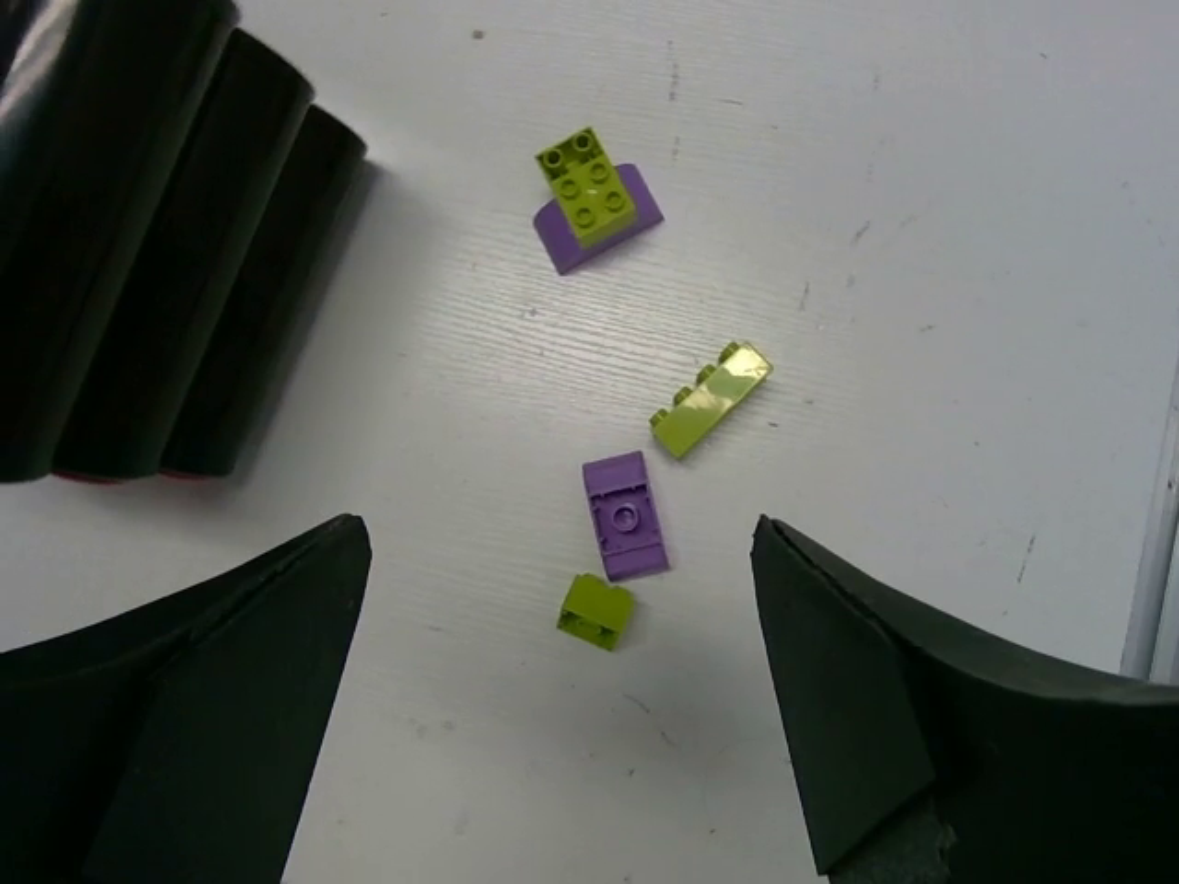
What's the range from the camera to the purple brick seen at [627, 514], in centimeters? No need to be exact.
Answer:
36 cm
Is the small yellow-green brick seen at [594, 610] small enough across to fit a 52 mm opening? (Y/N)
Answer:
Y
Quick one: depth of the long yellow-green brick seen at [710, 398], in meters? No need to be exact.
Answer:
0.35 m
